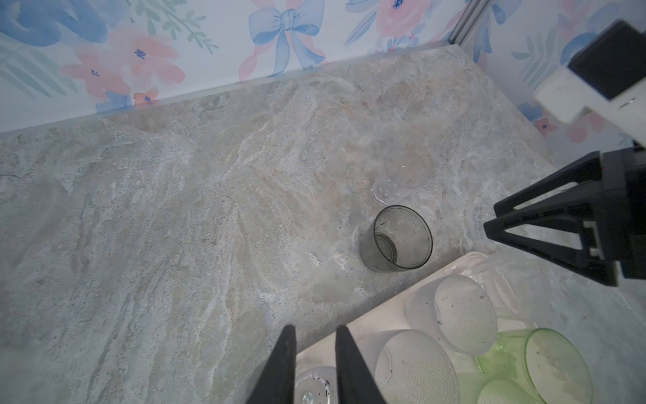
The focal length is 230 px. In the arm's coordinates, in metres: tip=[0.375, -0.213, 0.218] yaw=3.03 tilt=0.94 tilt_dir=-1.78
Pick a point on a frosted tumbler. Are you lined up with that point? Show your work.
Frosted tumbler: at (449, 307)
Going straight down, the gripper lands at: (291, 332)
Offset right in the picture ~ 0.161 m
Offset up in the picture ~ 0.021 m
Picture right, in the arm's axes = (cos(yaw), sin(yaw)) = (cos(3.03), sin(3.03)) = (-0.994, 0.111)
Picture up, in the arm's axes = (-sin(yaw), cos(yaw)) = (-0.111, -0.994)
Move = offset right * picture right + offset up * picture up = 0.161 * (-0.994, 0.111) + 0.021 * (-0.111, -0.994) = (-0.162, -0.003) m
Goal = tip + move = (0.375, -0.213) + (-0.162, -0.003) = (0.213, -0.216) m
Distance to move = sqrt((-0.162)**2 + (-0.003)**2) = 0.162 m
Lined up (within 0.02 m)? 0.162 >= 0.02, so no
